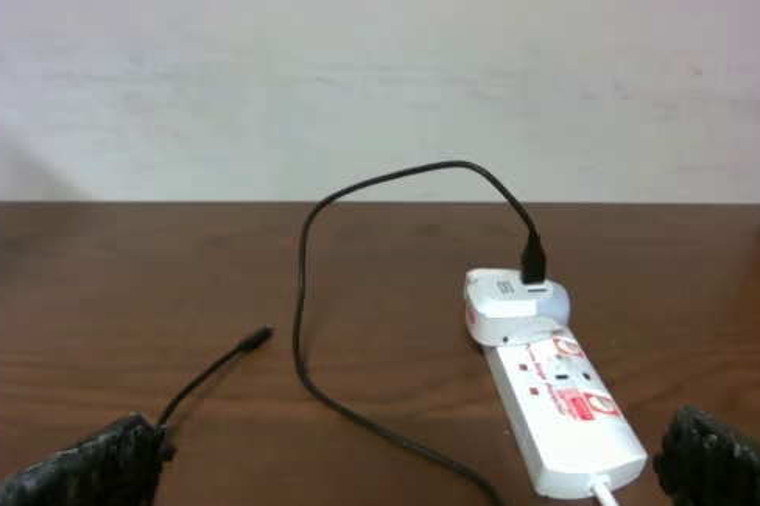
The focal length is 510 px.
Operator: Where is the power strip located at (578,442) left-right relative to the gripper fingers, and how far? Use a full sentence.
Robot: The off-center distance of the power strip located at (578,442) from the gripper centerline is 10 cm right.
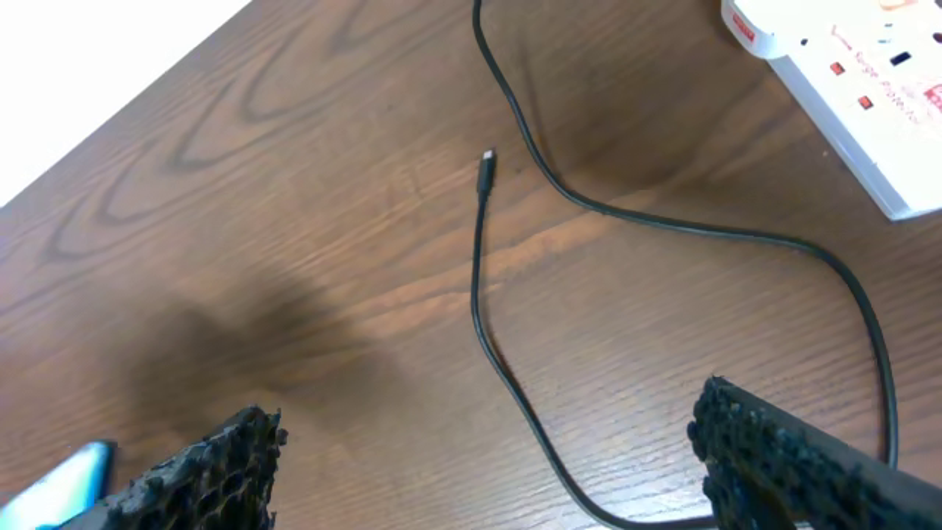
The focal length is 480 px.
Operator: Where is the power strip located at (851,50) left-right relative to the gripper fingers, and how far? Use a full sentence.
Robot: The off-center distance of the power strip located at (851,50) from the gripper centerline is 19 cm right.
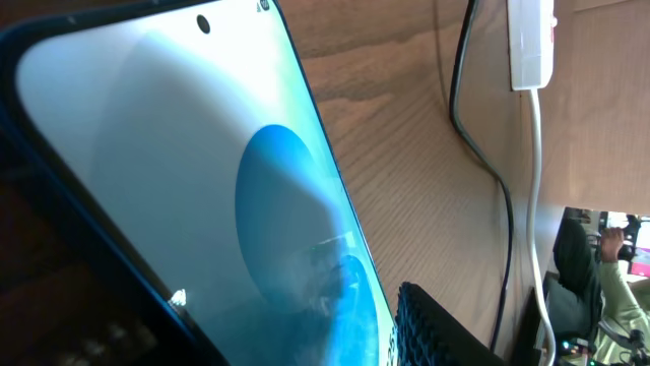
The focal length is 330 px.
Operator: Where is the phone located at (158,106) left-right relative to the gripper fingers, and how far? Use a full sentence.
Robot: The off-center distance of the phone located at (158,106) from the gripper centerline is 3 cm left.
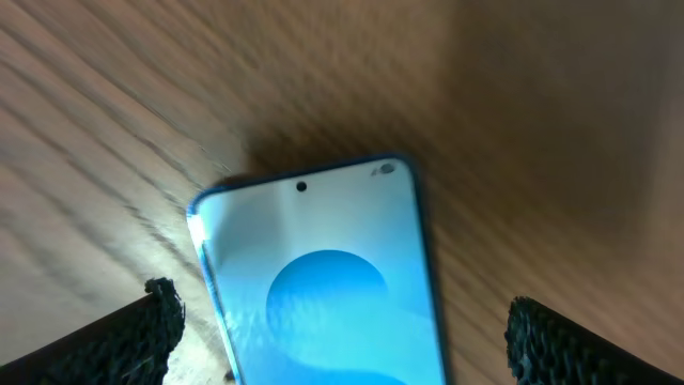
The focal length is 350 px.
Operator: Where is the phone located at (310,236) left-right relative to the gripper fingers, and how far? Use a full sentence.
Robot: The off-center distance of the phone located at (310,236) from the gripper centerline is 1 cm left.
